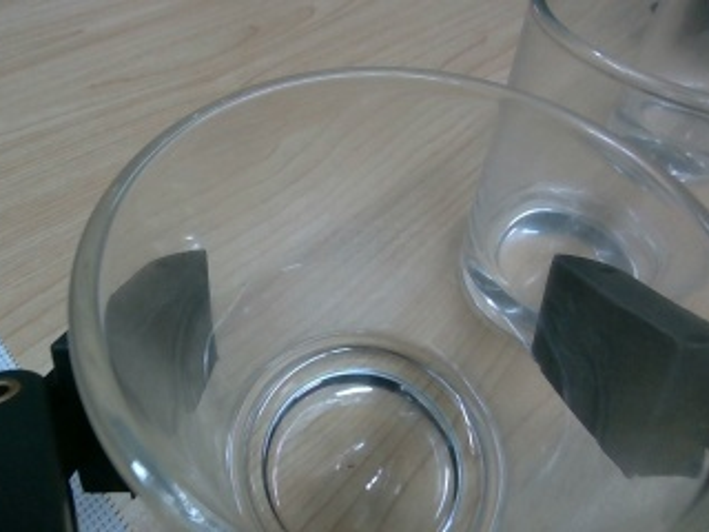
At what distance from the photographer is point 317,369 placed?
0.387 ft

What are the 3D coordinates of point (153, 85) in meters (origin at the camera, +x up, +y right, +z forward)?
(0.085, -0.095, 0.221)

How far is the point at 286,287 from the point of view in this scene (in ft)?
0.459

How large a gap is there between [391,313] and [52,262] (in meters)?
0.112

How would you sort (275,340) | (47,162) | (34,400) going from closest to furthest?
(34,400), (275,340), (47,162)

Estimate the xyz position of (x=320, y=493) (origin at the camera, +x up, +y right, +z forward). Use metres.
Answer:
(-0.045, -0.007, 0.094)

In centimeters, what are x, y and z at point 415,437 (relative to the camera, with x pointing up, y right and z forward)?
(-3.6, 1.3, 10.2)

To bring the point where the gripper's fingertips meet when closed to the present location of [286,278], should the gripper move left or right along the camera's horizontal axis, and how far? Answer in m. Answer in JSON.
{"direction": "left", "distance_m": 0.024}

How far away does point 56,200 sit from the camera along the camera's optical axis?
171mm

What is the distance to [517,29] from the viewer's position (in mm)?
283

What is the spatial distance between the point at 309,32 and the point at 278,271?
179 millimetres

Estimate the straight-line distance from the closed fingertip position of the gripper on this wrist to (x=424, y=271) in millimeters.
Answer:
40

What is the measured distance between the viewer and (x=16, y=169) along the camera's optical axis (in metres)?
0.179

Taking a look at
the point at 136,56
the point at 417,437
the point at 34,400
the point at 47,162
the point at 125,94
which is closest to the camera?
the point at 34,400

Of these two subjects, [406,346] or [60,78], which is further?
[60,78]

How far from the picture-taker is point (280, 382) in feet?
0.375

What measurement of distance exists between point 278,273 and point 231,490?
0.064 metres

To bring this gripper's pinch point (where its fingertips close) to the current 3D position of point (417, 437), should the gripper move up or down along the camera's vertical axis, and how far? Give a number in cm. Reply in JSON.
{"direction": "down", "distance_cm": 2.9}

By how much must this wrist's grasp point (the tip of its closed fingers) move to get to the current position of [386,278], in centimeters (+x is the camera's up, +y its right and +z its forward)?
(0.4, 0.6, 3.3)

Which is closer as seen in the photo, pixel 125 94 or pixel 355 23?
pixel 125 94

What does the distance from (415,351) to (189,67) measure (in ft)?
0.621

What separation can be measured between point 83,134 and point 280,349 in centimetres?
14.2

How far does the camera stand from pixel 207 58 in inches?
9.44

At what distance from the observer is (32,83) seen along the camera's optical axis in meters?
0.217

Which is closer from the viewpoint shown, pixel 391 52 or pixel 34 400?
pixel 34 400

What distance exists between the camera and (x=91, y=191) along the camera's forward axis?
0.174 metres
